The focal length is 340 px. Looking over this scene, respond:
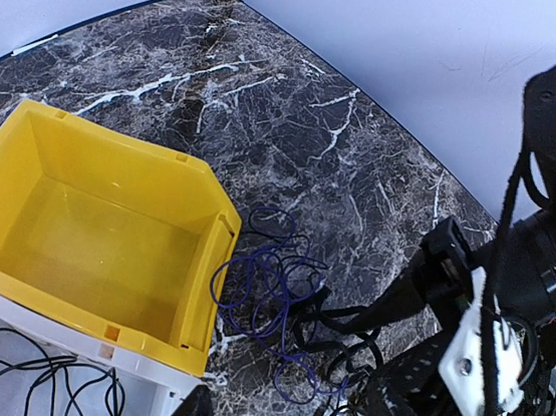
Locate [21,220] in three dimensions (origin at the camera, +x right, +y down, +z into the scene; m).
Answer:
(-0.196, 0.008, 0.213)

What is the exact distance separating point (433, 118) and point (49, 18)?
577mm

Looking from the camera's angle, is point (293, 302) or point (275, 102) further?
point (275, 102)

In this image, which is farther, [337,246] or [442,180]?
[442,180]

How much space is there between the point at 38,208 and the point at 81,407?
0.15 m

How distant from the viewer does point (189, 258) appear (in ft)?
0.84

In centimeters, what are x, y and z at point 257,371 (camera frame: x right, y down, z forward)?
(-1.6, 12.1, 23.5)

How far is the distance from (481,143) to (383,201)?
250 millimetres

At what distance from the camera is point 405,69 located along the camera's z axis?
49.1 centimetres

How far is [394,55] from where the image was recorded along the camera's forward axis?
489 millimetres

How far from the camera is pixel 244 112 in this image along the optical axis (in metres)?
0.36

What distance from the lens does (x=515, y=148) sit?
0.45m

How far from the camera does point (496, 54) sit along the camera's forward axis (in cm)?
39.2

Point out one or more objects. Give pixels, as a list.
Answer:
- thin black cable (53, 384)

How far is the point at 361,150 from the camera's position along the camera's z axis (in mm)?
406

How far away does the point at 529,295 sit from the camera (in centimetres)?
13.6

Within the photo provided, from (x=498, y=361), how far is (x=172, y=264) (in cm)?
21.9

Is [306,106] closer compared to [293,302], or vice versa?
[293,302]
